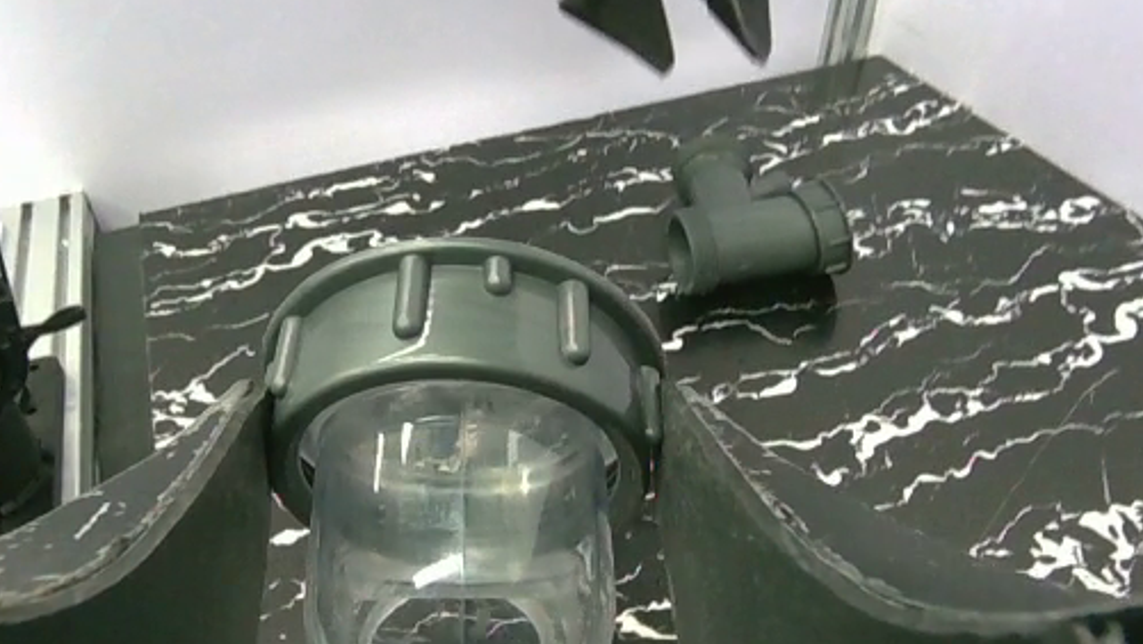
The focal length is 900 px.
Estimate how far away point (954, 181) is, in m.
0.697
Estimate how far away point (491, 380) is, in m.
0.121
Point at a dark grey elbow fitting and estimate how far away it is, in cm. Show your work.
Location: (742, 227)
Edge pixels: (672, 221), (837, 196)
Span in pixels = √((837 - 672)² + (221 - 196)²) = 167 px
Real span ≈ 11.0 cm
Depth = focal length · real span / span in pixels = 900 · 11.0 / 167 = 59.3 cm
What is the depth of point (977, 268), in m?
0.614
